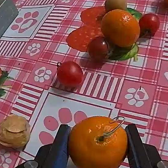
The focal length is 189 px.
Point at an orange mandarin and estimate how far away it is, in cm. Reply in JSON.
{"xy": [97, 144], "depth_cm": 9.5}
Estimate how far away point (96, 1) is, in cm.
23.4
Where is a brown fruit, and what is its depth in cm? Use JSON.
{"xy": [116, 3], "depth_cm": 19.4}
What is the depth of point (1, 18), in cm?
23.0
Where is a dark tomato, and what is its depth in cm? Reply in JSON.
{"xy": [97, 48], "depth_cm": 16.9}
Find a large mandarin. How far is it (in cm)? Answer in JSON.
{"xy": [120, 27], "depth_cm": 16.0}
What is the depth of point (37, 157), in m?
0.086
